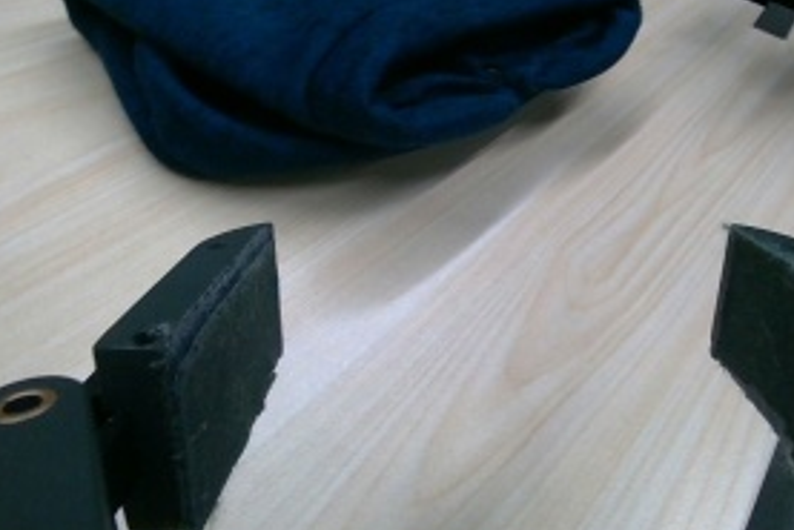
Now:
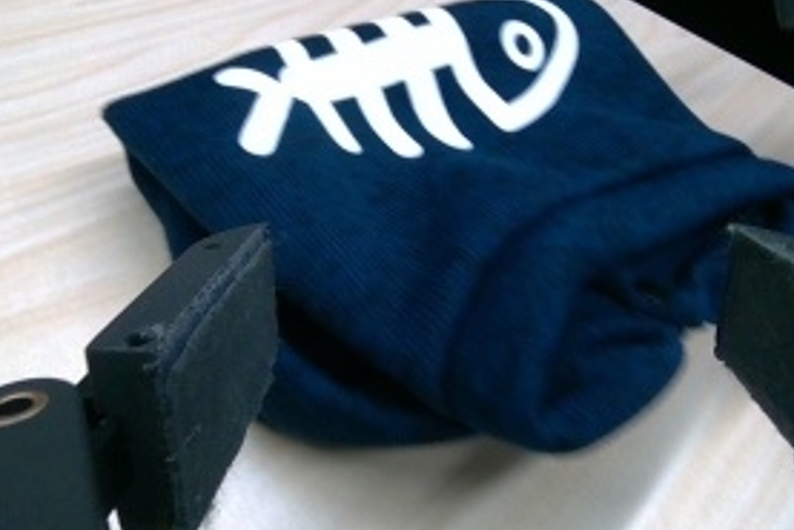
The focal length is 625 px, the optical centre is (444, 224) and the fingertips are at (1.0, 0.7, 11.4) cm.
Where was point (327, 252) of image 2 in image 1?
[221, 27]
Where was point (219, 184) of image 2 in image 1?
out of view
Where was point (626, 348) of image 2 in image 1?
[462, 93]
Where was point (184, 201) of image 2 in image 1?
[108, 8]
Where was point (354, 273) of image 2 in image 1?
[241, 38]
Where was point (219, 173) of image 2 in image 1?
out of view
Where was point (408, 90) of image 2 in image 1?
out of view
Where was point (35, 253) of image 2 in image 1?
out of view
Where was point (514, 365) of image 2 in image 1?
[353, 71]
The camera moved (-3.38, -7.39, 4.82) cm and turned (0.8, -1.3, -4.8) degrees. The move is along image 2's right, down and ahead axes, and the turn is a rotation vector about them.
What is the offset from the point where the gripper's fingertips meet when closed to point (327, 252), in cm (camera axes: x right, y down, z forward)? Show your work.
In image 1: (221, 27)
Lens distortion: small
Without the rotation = (221, 27) rotated by (-0.8, 1.3, 4.8) degrees = (254, 21)
Shift in y = 21 − 252 = -231 px
Pixels from centre = 21 − 224 = -203 px
Depth = (focal length × move down − pixels from centre × move ahead) / shift = (625 × (-7.39) − (-203) × 4.82) / (-231) = (-4618.75 − (-978.46)) / (-231) = -3640.29 / (-231) = 15.8 cm
Right of the camera = (x − centre x) × depth / focal length = (327 − 444) × 15.8 / 625 = -3.0 cm
Down from the camera = (y − centre y) × depth / focal length = (252 − 224) × 15.8 / 625 = 0.7 cm
From the fingertips = (right, down, depth) − fingertips = (-3.0, 0.7, 15.8) − (1.0, 0.7, 11.4) = (-4.0, 0.0, 4.4) cm
If I closed now, would that point be between the fingertips? no
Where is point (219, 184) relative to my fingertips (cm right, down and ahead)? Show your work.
In image 1: out of view, so can't triangulate
Estimated depth ≈ 16.5 cm
Right of the camera = (x − centre x) × depth / focal length = (219 − 444) × 16.5 / 625 = -5.9 cm
Down from the camera = (y − centre y) × depth / focal length = (184 − 224) × 16.5 / 625 = -1.1 cm
From the fingertips = (right, down, depth) − fingertips = (-5.9, -1.1, 16.5) − (1.0, 0.7, 11.4) = (-6.9, -1.8, 5.1) cm
If I closed now, would that point be between the fingertips? no
